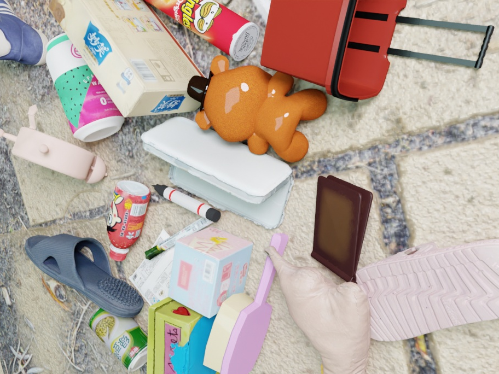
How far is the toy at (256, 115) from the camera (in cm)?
64.5
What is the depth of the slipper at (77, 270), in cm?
91.0
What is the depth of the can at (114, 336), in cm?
90.2
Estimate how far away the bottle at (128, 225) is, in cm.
84.9
